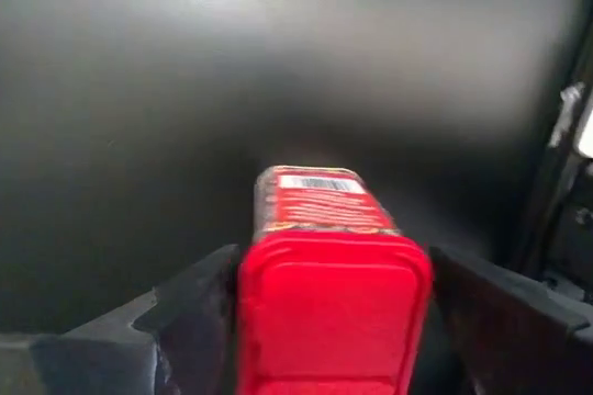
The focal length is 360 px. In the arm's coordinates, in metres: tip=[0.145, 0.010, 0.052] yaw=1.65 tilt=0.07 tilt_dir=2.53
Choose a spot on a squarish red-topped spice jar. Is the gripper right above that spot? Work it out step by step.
Squarish red-topped spice jar: at (332, 288)
Where the gripper would land: (339, 260)
Offset right in the image ~ -0.005 m
Offset up in the image ~ 0.004 m
Image right, in the arm's axes = (cos(yaw), sin(yaw)) = (cos(1.65), sin(1.65)) = (-0.079, 0.997)
Image up, in the arm's axes = (-sin(yaw), cos(yaw)) = (-0.997, -0.079)
Move = offset right * image right + offset up * image up = -0.005 * (-0.079, 0.997) + 0.004 * (-0.997, -0.079) = (-0.004, -0.005) m
New position = tip + move = (0.145, 0.010) + (-0.004, -0.005) = (0.141, 0.005) m
Distance to move = sqrt((-0.004)**2 + (-0.005)**2) = 0.006 m
Lined up (within 0.02 m)? 0.006 < 0.02, so yes
